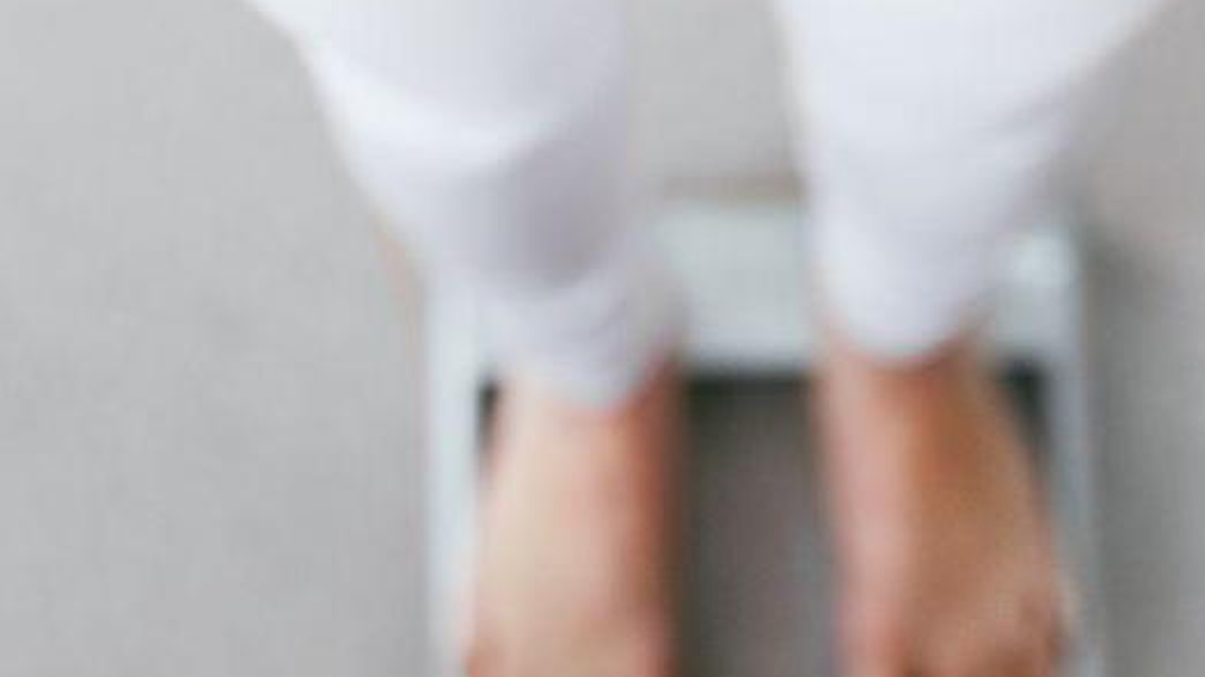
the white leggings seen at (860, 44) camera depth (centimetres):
128
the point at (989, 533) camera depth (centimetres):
165
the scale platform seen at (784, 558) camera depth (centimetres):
169
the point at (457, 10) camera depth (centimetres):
121
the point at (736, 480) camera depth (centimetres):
170
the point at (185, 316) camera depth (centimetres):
172
